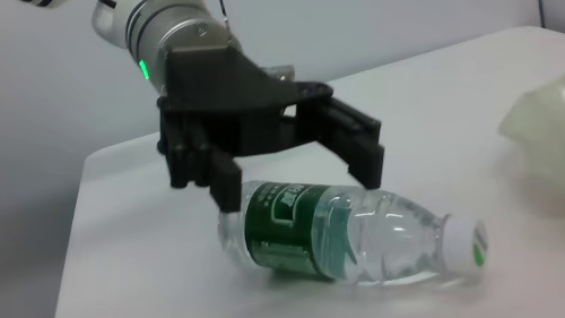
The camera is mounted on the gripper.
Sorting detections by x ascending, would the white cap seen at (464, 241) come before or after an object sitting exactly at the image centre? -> after
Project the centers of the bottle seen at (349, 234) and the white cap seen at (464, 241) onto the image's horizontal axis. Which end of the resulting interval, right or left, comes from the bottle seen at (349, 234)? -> left
